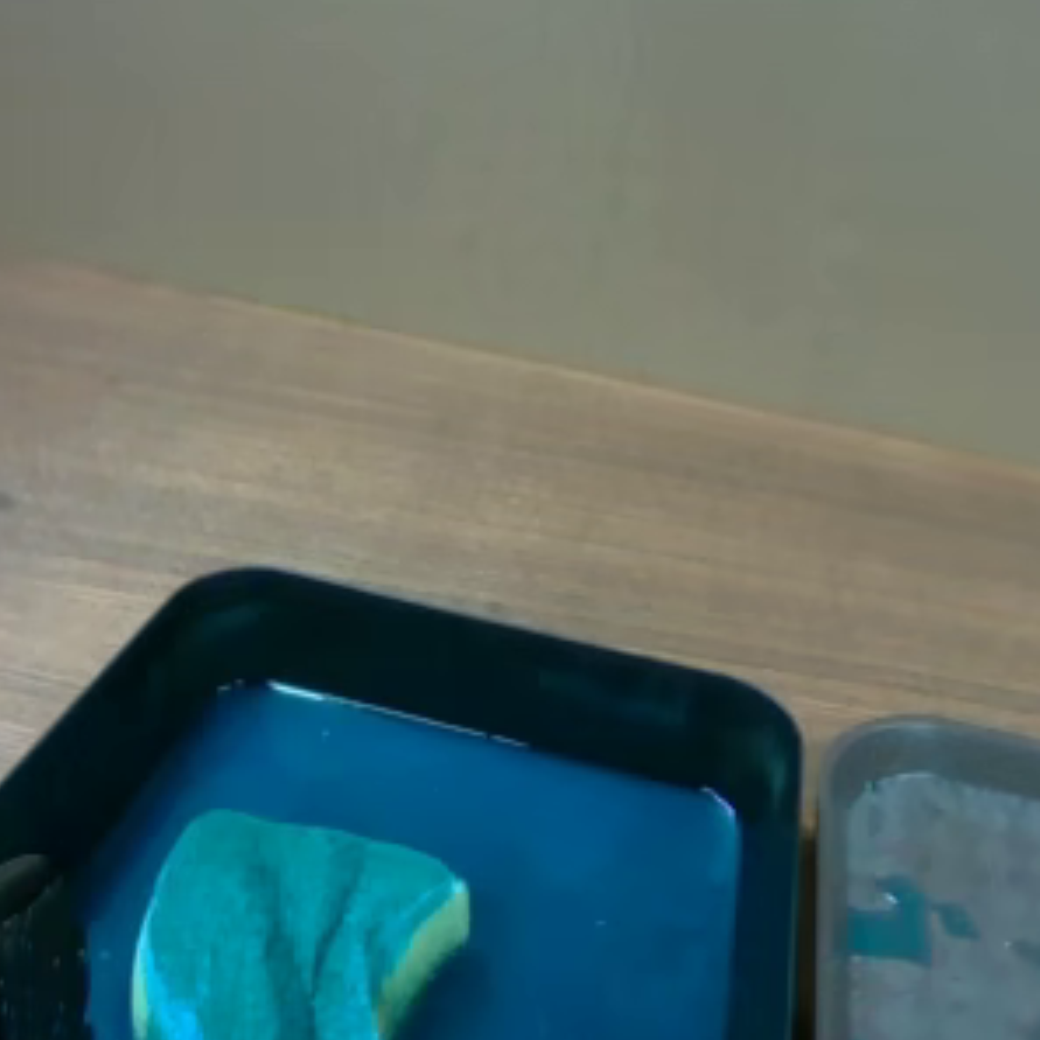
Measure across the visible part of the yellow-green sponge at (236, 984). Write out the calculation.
Actual span ≈ 5.8 cm
Edges: (134, 964), (402, 1017)
Span in the image = sqrt((402 - 134)^2 + (1017 - 964)^2) = 273 px
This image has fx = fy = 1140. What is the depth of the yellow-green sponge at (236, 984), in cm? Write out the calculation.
Depth = focal length * actual span / span in the image = 1140 * 5.8 / 273 = 24.2 cm
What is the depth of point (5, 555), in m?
0.396
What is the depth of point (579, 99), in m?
0.550
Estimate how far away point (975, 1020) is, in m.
0.298
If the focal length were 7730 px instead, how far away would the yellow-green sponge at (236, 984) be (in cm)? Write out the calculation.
Depth = focal length * actual span / span in the image = 7730 * 5.8 / 273 = 164.2 cm
